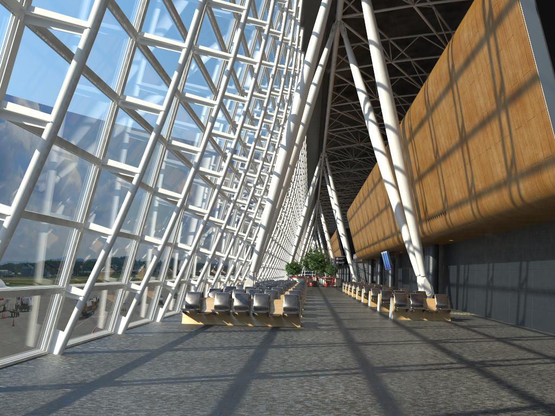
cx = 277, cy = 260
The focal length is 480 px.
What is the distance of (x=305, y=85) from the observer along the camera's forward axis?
62.8ft

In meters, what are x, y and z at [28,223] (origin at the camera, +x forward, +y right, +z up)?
(6.68, -3.48, 0.50)

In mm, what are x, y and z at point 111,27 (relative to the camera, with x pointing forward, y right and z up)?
(7364, -2560, 3577)

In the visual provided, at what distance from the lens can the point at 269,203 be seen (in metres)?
20.2

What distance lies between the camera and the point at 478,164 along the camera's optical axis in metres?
12.8

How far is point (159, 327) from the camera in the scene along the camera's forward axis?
1198 cm

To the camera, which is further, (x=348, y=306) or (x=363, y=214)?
(x=363, y=214)

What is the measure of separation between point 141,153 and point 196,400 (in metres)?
6.05

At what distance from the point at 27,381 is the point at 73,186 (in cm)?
310

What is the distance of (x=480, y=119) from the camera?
12.0 m

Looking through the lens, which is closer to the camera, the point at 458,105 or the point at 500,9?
the point at 500,9

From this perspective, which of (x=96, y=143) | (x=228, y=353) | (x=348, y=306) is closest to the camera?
(x=96, y=143)

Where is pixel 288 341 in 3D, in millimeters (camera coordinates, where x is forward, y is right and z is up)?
(10162, 225, -1738)

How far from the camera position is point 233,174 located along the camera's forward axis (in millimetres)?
18827

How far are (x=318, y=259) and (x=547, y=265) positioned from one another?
39.7m

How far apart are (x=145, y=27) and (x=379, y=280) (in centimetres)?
3527

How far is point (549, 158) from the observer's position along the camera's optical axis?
9.32m

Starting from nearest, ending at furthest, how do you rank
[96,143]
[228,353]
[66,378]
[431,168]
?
1. [66,378]
2. [96,143]
3. [228,353]
4. [431,168]

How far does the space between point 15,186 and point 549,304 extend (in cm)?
1298

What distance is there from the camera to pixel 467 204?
14285mm

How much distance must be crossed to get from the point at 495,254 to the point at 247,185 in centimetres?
1066

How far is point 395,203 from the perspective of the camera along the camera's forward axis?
22029 millimetres
